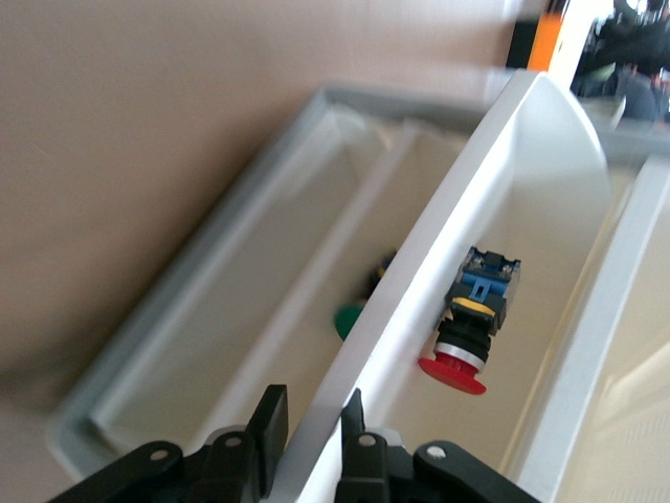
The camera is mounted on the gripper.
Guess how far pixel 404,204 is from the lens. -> ~28.1 cm
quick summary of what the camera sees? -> A black two-jaw gripper is over pale bins with curved dividers, with a red-capped push button in one compartment and a partly hidden green-capped part in another.
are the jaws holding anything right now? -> No, they're empty.
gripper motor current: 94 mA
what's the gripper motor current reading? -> The gripper motor current is 94 mA.
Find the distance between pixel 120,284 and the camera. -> ~22.8 cm
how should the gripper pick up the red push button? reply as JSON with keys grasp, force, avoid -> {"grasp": "close the jaws across the black and blue body", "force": "light to moderate", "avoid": "pressing on the cap or knocking the bin walls"}
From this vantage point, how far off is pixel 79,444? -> ~21.5 cm
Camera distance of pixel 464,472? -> ~10.0 cm
